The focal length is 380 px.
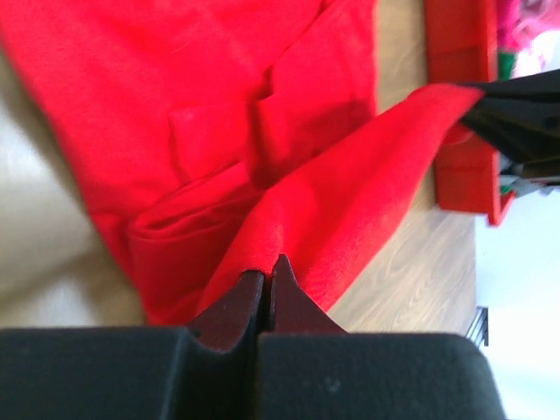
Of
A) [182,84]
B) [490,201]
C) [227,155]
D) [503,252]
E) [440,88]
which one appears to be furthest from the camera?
[503,252]

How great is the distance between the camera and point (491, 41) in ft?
1.28

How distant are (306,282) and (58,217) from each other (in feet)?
0.34

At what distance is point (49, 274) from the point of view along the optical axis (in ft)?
0.49

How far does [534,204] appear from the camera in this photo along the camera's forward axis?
643 millimetres

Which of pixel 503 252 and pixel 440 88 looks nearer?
pixel 440 88

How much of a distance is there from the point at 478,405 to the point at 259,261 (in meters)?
0.10

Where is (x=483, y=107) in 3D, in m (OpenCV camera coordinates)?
(0.131, -0.066, 0.238)

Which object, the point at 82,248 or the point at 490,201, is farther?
the point at 490,201

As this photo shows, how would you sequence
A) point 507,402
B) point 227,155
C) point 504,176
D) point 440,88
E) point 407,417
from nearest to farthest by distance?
point 407,417 → point 227,155 → point 440,88 → point 504,176 → point 507,402

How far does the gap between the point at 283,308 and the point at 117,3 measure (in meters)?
0.15

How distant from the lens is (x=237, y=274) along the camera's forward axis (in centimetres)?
12.9

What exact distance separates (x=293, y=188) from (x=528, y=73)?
412 mm

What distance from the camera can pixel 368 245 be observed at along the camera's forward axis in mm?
179

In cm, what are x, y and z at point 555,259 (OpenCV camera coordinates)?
(48.8, 8.8, 64.8)

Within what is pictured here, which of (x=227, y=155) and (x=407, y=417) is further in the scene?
(x=227, y=155)

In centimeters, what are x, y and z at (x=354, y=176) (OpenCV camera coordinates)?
(3.9, -1.7, 19.6)

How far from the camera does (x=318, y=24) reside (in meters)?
0.26

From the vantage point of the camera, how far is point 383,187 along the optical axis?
189 millimetres

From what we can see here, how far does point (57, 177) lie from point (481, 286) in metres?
0.79

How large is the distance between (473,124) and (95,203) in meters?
0.24

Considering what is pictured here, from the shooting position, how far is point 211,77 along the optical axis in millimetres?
201

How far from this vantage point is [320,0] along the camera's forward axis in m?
0.27
